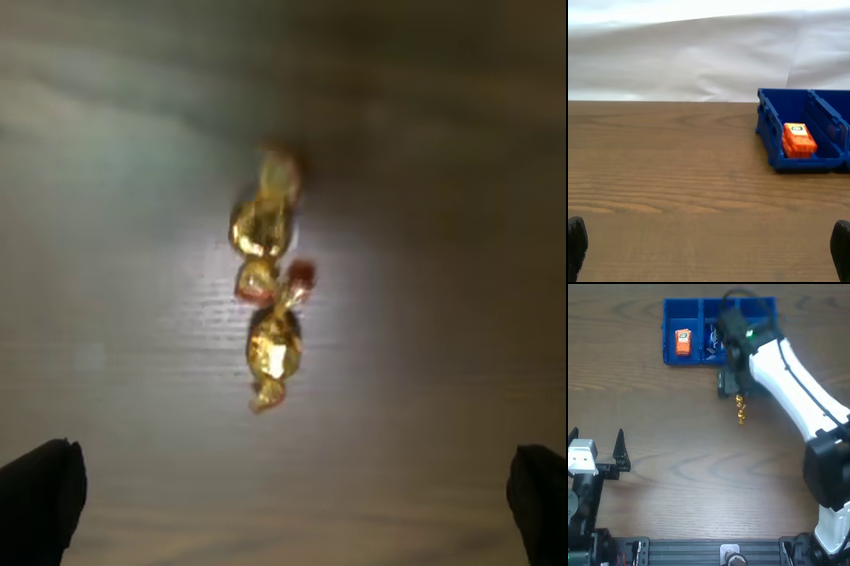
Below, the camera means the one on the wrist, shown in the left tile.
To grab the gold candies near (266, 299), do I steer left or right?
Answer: left
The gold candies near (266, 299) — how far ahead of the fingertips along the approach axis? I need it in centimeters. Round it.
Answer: 9 centimeters
